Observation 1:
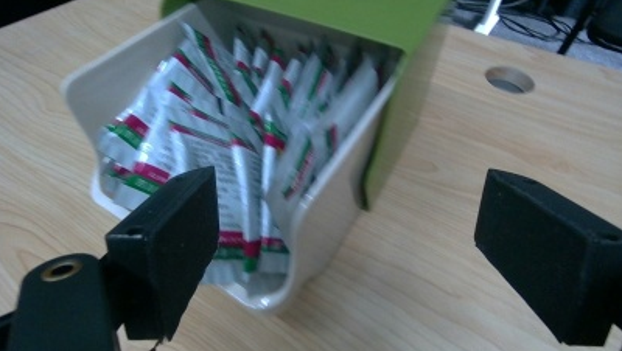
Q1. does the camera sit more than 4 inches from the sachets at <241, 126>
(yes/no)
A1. yes

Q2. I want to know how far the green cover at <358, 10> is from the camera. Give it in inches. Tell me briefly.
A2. 6.9 inches.

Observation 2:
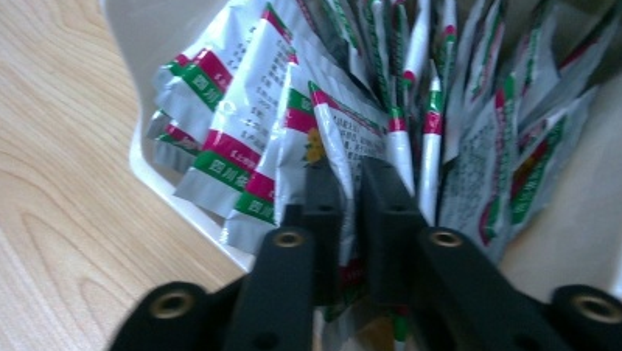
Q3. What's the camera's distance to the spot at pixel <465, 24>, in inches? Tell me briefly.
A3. Estimated at 4.8 inches.

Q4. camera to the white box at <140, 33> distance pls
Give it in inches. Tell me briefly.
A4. 4.2 inches or so.

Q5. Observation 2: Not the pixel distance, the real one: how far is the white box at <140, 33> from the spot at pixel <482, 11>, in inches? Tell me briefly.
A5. I'd say 4.7 inches.

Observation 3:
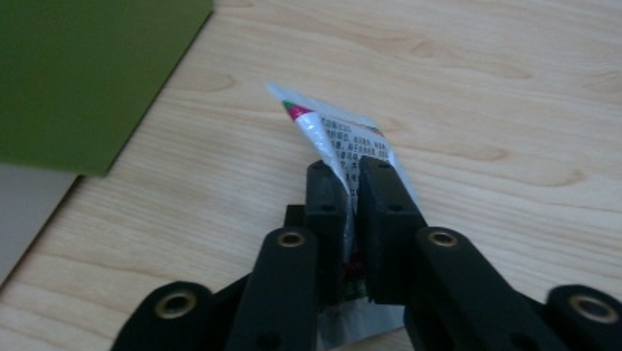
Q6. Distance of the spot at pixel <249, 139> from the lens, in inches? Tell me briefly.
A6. Approximately 6.0 inches.

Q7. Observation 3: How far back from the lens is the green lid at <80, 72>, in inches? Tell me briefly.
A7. About 4.5 inches from the camera.

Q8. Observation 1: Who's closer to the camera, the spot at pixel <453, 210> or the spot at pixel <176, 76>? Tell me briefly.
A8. The closer one is the spot at pixel <176, 76>.

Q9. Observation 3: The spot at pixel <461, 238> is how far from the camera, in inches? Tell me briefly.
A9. It's about 2.8 inches away.

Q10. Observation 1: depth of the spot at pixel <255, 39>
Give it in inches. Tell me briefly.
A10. About 9.1 inches.

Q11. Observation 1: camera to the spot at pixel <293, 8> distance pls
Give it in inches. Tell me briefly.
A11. Depth: 6.8 inches.

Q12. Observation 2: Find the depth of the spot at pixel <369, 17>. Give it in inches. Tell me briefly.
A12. I'd estimate 4.6 inches.

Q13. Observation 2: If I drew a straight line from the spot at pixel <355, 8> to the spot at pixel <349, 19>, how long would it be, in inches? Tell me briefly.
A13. Around 0.3 inches, point to point.

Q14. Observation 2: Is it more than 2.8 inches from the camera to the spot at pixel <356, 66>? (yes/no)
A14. yes

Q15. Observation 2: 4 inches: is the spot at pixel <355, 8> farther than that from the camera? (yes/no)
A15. yes

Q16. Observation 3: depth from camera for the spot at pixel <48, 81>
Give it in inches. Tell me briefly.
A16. About 4.1 inches from the camera.

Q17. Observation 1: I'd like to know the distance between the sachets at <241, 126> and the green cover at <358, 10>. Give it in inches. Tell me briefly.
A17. I get 3.4 inches.

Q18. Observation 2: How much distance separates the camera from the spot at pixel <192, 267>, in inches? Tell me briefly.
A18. Approximately 6.3 inches.

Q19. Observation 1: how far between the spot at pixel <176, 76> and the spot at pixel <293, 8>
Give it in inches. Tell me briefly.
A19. Looks like 2.9 inches.

